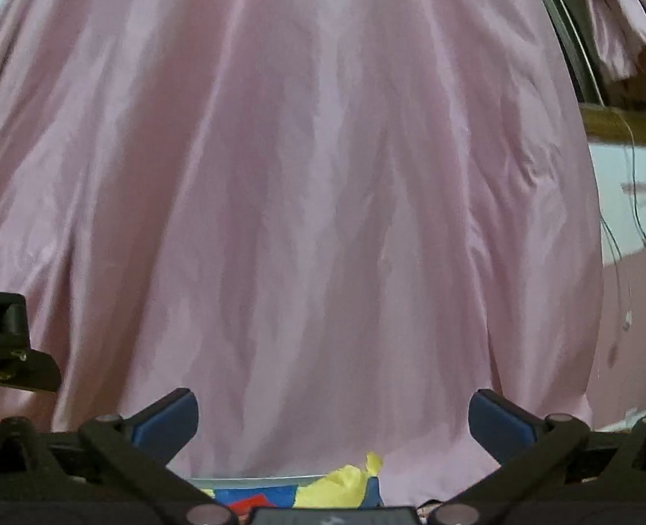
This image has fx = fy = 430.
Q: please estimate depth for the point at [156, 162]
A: Approx. 530 millimetres.
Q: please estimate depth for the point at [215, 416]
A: Approx. 490 millimetres.
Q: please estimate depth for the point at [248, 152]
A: Approx. 553 millimetres.
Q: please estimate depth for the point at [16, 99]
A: Approx. 470 millimetres.
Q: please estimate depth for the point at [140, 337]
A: Approx. 534 millimetres.
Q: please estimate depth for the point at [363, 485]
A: Approx. 384 millimetres.
